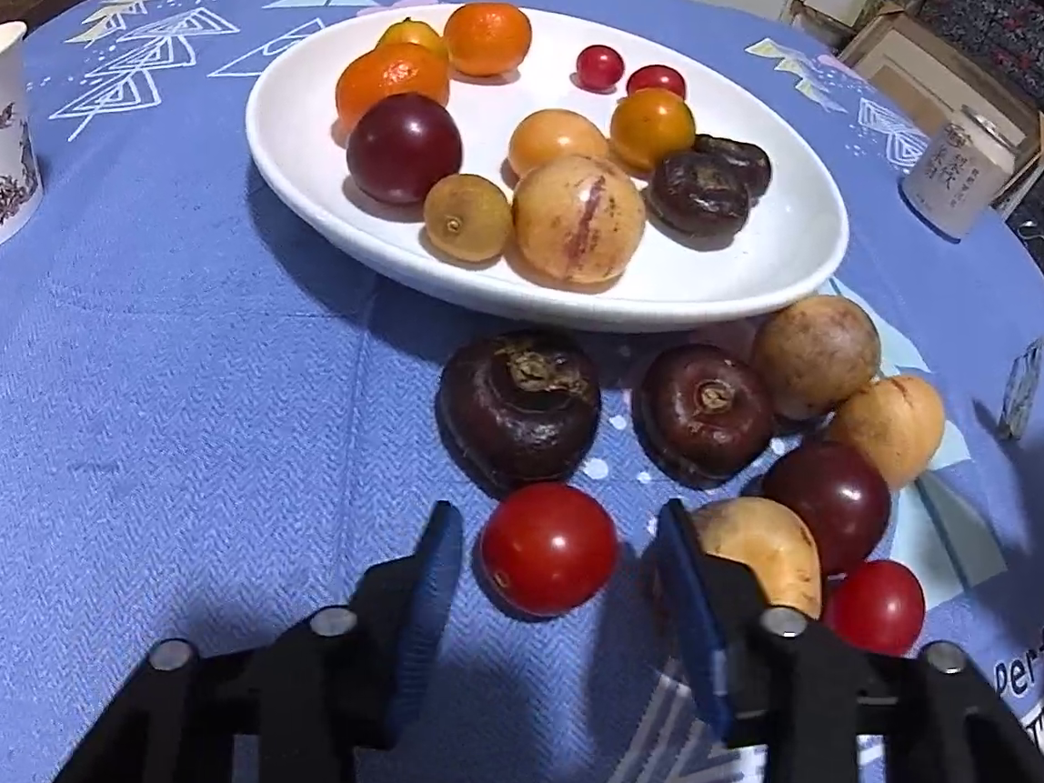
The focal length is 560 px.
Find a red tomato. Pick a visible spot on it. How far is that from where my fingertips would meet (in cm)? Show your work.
Where the fingertips would meet: at (558, 525), depth ≈ 13.1 cm
Red tomato: at (549, 545), depth ≈ 11.5 cm
Forward = object depth - fingertip depth = 11.5 - 13.1 = -1.6 cm
Right of the fingertips ≈ -0.2 cm
Down from the fingertips ≈ 0.0 cm
Distance = √(forward² + right² + down²) = √((-1.6)² + (-0.2)² + 0.0²) = 1.6 cm
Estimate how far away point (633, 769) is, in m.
0.110
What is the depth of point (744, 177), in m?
0.224
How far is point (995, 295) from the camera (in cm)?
30.8
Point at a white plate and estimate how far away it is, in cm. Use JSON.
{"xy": [787, 249], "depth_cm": 21.4}
